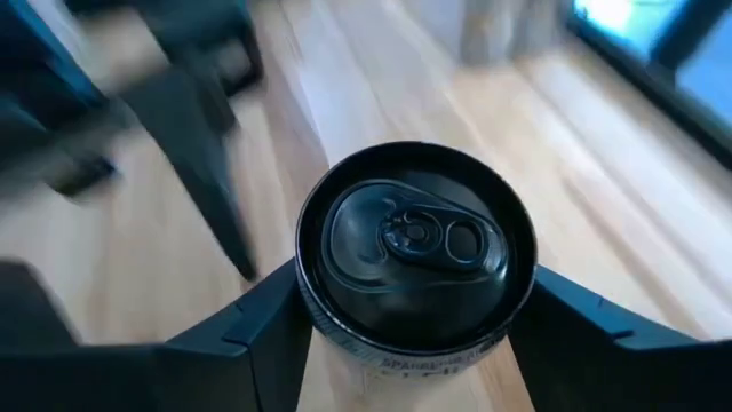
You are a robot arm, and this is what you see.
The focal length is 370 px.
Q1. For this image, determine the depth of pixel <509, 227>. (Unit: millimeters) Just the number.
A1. 98

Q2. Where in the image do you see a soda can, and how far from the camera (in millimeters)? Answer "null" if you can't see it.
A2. <414, 254>, 88mm

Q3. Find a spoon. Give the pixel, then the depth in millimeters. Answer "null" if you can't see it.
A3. null

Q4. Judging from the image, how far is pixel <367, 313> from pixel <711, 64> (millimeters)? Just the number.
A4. 523

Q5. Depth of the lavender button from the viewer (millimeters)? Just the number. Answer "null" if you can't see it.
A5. null

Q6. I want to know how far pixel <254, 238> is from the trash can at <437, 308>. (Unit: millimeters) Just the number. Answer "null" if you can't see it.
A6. null

